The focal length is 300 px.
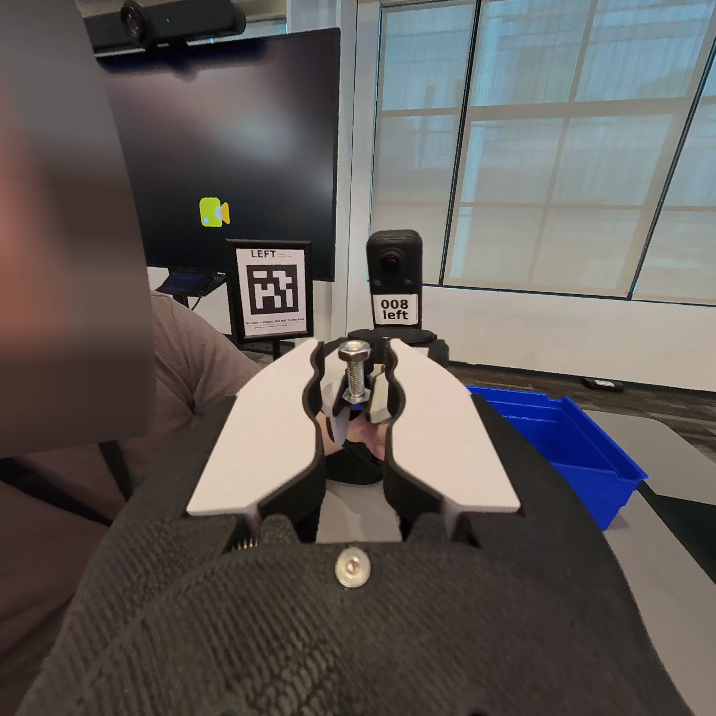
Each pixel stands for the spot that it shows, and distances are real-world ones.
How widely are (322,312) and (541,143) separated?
7.369ft

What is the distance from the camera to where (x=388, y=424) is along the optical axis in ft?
0.766

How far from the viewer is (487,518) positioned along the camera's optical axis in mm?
62

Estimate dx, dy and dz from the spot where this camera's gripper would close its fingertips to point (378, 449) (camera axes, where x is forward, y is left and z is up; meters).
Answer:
(0.102, -0.018, -0.082)

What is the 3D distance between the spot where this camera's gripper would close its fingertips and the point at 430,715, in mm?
120

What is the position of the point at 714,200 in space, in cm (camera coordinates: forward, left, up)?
(222.4, -264.0, 116.6)

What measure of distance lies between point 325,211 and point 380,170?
1.657 meters

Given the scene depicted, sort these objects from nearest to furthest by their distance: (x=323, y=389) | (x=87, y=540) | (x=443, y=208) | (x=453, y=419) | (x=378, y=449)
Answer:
(x=453, y=419)
(x=323, y=389)
(x=378, y=449)
(x=87, y=540)
(x=443, y=208)

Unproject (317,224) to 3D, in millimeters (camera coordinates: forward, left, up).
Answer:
(1417, 189, 629)

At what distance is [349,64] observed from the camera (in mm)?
2284

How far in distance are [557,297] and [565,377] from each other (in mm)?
774

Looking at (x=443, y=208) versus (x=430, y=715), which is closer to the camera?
(x=430, y=715)

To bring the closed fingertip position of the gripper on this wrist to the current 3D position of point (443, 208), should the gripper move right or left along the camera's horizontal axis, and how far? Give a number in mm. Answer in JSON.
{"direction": "right", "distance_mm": 761}

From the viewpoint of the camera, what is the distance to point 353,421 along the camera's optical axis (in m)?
0.249

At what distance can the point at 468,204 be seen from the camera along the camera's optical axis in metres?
2.605

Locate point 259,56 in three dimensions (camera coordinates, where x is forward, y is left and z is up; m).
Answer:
(1.249, 0.409, 1.255)

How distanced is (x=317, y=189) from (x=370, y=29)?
78.10 inches

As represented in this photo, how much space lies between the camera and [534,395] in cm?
55.5

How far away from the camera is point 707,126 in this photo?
6.937 feet

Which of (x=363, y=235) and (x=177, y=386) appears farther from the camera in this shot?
(x=363, y=235)

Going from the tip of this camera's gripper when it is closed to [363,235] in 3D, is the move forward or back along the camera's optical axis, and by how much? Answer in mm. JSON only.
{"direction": "forward", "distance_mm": 2648}

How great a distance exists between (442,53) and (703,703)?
3.371 m

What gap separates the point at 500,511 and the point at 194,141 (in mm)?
1905

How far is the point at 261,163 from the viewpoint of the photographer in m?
1.388

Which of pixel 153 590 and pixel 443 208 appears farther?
pixel 443 208

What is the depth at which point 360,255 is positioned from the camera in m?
2.855

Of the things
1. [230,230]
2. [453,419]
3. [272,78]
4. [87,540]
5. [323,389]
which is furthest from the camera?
[230,230]
